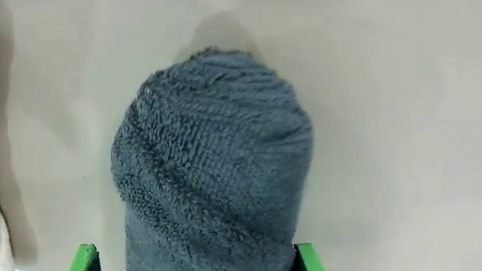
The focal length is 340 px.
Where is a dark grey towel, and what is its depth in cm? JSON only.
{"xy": [211, 199], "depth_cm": 11.6}
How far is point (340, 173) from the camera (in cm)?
17.4
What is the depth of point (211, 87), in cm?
11.7
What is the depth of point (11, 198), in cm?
23.0
